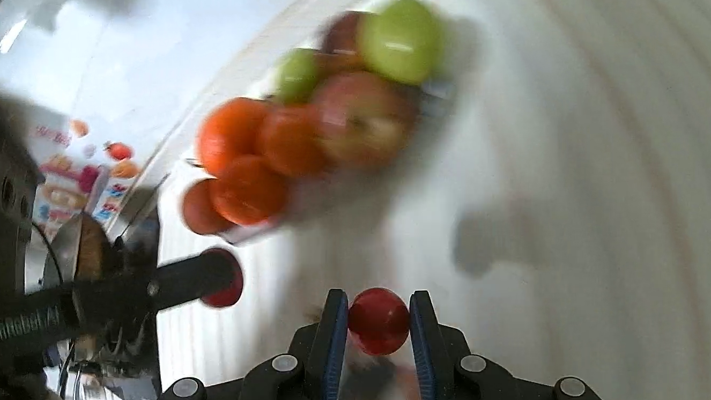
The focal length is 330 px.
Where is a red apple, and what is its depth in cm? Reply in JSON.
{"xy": [366, 116], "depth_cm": 18.2}
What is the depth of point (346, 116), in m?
0.18
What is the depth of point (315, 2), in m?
0.31
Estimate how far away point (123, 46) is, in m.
0.29
